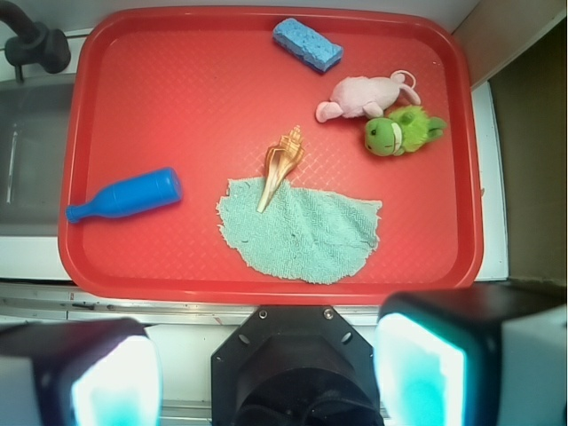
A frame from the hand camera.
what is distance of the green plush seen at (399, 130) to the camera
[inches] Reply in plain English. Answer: The green plush seen at (399, 130) is at a depth of 10.3 in.
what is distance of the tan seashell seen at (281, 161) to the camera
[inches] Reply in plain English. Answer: The tan seashell seen at (281, 161) is at a depth of 10.6 in.
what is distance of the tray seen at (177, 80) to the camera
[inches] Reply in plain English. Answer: The tray seen at (177, 80) is at a depth of 11.6 in.
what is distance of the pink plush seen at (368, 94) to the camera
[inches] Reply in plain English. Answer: The pink plush seen at (368, 94) is at a depth of 10.6 in.
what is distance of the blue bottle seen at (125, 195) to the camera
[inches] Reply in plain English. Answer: The blue bottle seen at (125, 195) is at a depth of 10.1 in.
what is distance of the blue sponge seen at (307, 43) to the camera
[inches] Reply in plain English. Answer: The blue sponge seen at (307, 43) is at a depth of 11.2 in.
